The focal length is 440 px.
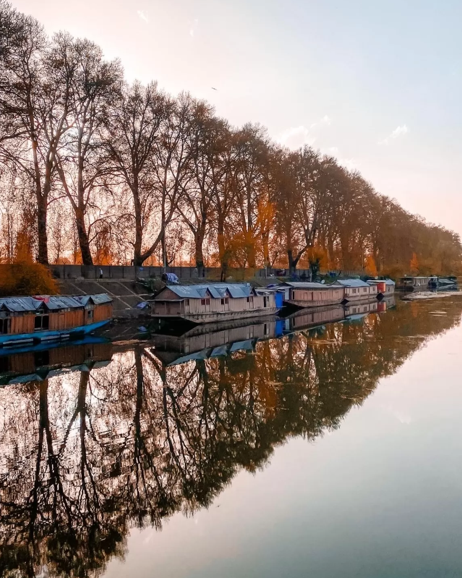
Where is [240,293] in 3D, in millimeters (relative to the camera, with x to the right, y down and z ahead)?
(798, 330, 36975)

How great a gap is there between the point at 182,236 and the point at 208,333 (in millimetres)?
20560

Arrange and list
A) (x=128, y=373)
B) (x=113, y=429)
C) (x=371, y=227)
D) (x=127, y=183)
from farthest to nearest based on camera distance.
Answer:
(x=371, y=227), (x=127, y=183), (x=128, y=373), (x=113, y=429)

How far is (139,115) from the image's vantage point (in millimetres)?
39897

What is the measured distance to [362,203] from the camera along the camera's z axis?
227 feet

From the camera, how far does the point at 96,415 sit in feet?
43.6

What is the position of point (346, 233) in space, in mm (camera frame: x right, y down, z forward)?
(17075, -8201, 65208)

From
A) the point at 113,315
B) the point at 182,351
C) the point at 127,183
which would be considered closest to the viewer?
the point at 182,351

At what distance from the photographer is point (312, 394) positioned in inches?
601

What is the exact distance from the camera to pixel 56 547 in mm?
7188

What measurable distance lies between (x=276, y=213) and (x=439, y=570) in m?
49.2

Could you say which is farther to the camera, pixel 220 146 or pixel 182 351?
pixel 220 146

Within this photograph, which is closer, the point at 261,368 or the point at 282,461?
the point at 282,461

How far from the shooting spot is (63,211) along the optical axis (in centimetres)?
3577

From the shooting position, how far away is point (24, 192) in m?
29.7

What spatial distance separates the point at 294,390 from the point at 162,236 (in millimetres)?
30740

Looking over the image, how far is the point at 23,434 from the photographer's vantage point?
11746 mm

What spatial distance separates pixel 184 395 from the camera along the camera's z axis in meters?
15.4

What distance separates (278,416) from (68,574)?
25.1 ft

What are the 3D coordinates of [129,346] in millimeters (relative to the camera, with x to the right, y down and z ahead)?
(-5480, 3124, 24096)

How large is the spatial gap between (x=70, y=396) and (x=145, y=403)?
8.66 ft

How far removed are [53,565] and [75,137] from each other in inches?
1317

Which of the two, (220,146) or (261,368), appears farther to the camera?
(220,146)
